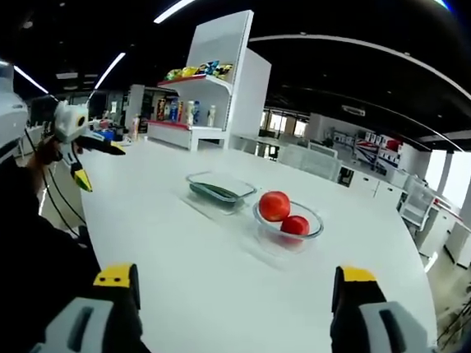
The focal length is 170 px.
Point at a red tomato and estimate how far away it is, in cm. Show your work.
Location: (274, 204)
Opposite edges: (259, 206), (289, 206)
Apparent size = 289 - 259 = 30 px
Actual size ≈ 7.0 cm
Distance = focal length × actual size / apparent size = 170 × 7.0 / 30 = 39.7 cm
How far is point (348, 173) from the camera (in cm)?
214.9
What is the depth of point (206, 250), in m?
0.324
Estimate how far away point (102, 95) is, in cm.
466.7
